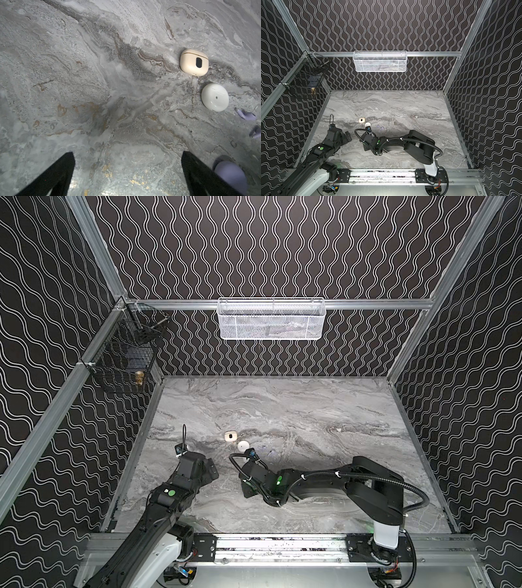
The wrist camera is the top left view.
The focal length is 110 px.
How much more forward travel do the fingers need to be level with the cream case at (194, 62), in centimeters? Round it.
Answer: 14 cm along the approach axis.
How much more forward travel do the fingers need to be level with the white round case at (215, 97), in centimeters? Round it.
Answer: 11 cm along the approach axis.
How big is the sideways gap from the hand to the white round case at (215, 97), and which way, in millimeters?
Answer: Looks like 153 mm right.
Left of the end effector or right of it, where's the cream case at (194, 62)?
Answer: For the cream case at (194, 62), it's right.
